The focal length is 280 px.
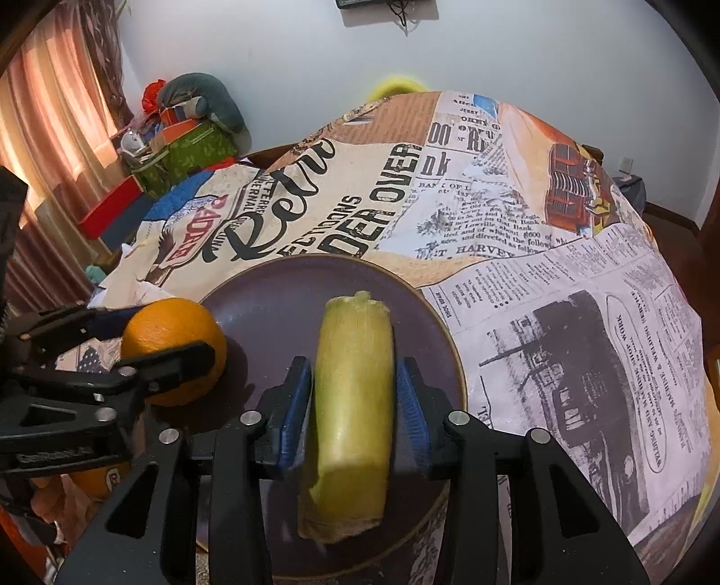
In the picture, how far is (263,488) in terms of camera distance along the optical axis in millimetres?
115

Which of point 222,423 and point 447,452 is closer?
point 447,452

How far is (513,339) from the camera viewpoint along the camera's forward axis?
0.437 feet

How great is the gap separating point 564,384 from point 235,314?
0.682 ft

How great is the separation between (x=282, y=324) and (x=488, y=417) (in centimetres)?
12.9

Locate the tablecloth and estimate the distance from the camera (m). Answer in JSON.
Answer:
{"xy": [540, 279], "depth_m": 0.158}

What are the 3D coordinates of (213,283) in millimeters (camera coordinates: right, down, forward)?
(-121, -13, 222)

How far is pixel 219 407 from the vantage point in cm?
14.4

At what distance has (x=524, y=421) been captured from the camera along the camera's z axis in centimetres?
10.8

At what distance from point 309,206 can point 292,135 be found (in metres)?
1.311

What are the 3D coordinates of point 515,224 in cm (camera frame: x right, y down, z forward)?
(14.5, -6.6, 21.1)

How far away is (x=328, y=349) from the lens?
4.71 inches

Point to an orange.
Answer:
[173, 341]

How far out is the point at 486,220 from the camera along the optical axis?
0.221 m

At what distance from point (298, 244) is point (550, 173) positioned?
318 millimetres

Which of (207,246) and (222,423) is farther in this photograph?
(207,246)

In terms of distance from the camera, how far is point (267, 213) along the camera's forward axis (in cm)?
31.9

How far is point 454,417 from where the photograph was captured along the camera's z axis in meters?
0.076

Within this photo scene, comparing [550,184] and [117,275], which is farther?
[117,275]

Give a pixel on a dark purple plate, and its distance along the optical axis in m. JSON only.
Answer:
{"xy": [269, 306], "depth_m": 0.177}
